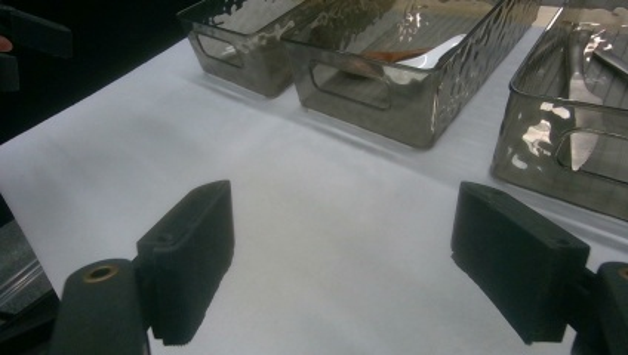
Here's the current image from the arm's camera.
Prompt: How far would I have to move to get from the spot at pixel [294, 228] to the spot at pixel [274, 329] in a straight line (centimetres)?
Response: Approx. 7.3 centimetres.

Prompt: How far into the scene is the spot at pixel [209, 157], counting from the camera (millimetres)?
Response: Approx. 322 millimetres.

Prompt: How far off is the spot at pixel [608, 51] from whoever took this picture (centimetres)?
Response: Approx. 30.6 centimetres.

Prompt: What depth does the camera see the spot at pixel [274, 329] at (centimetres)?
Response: Approx. 19.9 centimetres.

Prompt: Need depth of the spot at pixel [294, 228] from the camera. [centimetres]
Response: Approx. 24.6 centimetres.

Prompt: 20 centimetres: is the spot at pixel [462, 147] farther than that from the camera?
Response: Yes.

